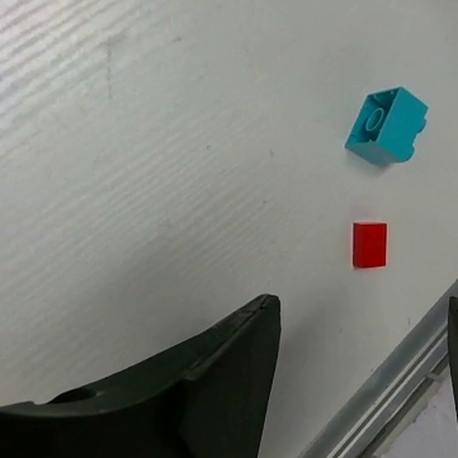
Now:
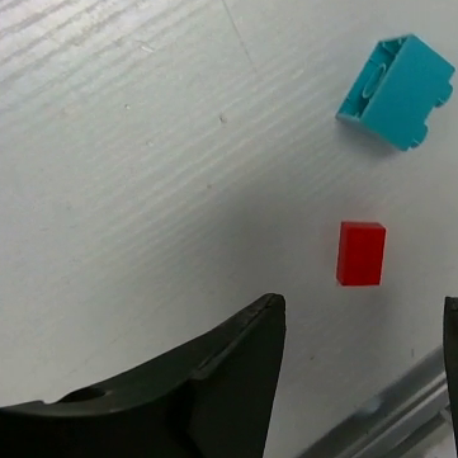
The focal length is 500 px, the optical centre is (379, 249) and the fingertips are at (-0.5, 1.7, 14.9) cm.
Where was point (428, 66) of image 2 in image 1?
[412, 107]
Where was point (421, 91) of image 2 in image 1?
[409, 124]
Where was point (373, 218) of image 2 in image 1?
[376, 217]
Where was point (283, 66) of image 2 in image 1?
[309, 114]
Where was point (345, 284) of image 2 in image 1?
[360, 268]
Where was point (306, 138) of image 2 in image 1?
[326, 163]
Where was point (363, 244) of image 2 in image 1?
[371, 237]
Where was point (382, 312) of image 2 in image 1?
[386, 289]
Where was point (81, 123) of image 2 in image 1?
[175, 159]
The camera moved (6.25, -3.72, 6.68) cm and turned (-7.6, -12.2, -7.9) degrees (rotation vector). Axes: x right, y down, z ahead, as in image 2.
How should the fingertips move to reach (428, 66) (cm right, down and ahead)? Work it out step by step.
Match in image 1: (412, 107)
Lens distortion: small
Corrected for the turn = (412, 107) rotated by (7.6, 12.2, 7.9) degrees = (553, 38)
Disparity in x = 553 − 428 = 125 px
Pixels from centre = 553 − 379 = 174 px
Depth = (focal length × move right − pixels from centre × move ahead) ÷ disparity = (500 × 6.25 − 174 × 6.68) ÷ 125 = (3125 − 1162.32) ÷ 125 = 1962.68 ÷ 125 = 15.7 cm
Right of the camera = (x − centre x) × depth ÷ focal length = (428 − 379) × 15.7 ÷ 500 = 1.5 cm
Down from the camera = (y − centre y) × depth ÷ focal length = (66 − 249) × 15.7 ÷ 500 = -5.7 cm
Offset = (right, down, depth) − fingertips = (1.5, -5.7, 15.7) − (-0.5, 1.7, 14.9) = (2.0, -7.4, 0.8) cm
If I closed now, would that point be between the fingertips? no
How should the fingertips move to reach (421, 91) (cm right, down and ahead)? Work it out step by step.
Match in image 1: (409, 124)
Lens distortion: small
Corrected for the turn = (409, 124) rotated by (7.6, 12.2, 7.9) degrees = (546, 57)
Disparity in x = 546 − 421 = 125 px
Pixels from centre = 546 − 379 = 167 px
Depth = (focal length × move right − pixels from centre × move ahead) ÷ disparity = (500 × 6.25 − 167 × 6.68) ÷ 125 = (3125 − 1115.56) ÷ 125 = 2009.44 ÷ 125 = 16.1 cm
Right of the camera = (x − centre x) × depth ÷ focal length = (421 − 379) × 16.1 ÷ 500 = 1.4 cm
Down from the camera = (y − centre y) × depth ÷ focal length = (91 − 249) × 16.1 ÷ 500 = -5.1 cm
Offset = (right, down, depth) − fingertips = (1.4, -5.1, 16.1) − (-0.5, 1.7, 14.9) = (1.9, -6.8, 1.2) cm
If I closed now, would that point be between the fingertips? no
